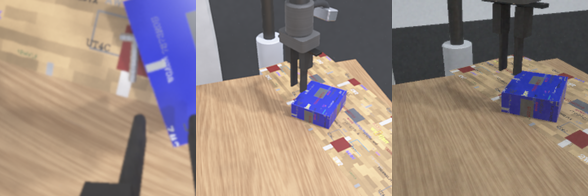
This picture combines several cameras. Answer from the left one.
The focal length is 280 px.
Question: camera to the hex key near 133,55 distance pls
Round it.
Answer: 8 in

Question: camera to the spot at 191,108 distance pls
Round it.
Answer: 7 in

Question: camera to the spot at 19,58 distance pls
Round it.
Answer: 10 in

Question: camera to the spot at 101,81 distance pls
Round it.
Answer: 9 in

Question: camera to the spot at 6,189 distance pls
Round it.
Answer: 12 in

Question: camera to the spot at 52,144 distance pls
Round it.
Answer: 11 in

